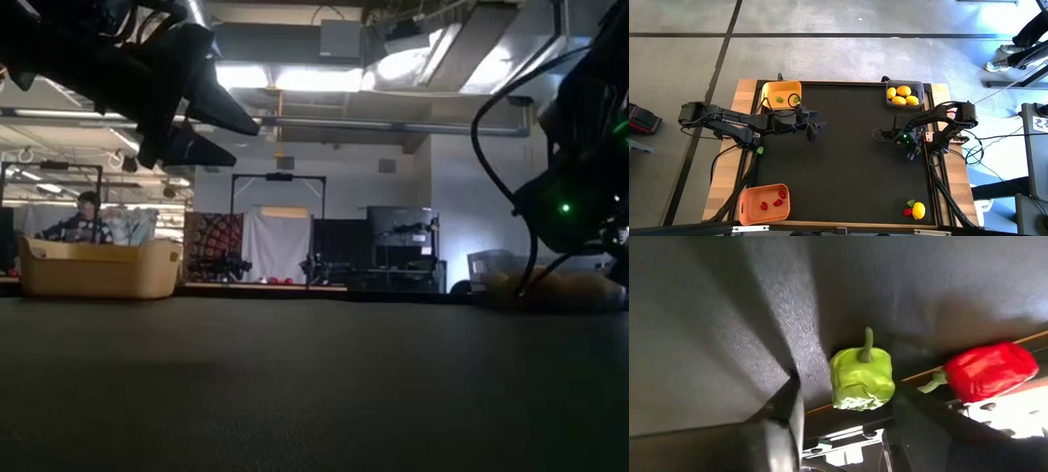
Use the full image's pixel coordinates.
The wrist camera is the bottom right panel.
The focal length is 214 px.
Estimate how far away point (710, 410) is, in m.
0.126
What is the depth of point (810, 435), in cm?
14.2
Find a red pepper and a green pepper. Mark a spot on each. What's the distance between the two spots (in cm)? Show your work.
Red pepper: at (989, 370), depth: about 9.1 cm
Green pepper: at (861, 376), depth: about 8.1 cm
Difference across the image: about 5.6 cm
Depth difference = 9.1 - 8.1 = 1.0 cm
Total distance = sqrt(difference across the image^2 + depth difference^2) = sqrt(5.6^2 + 1.0^2) = 5.7 cm
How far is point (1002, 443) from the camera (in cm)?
4.1
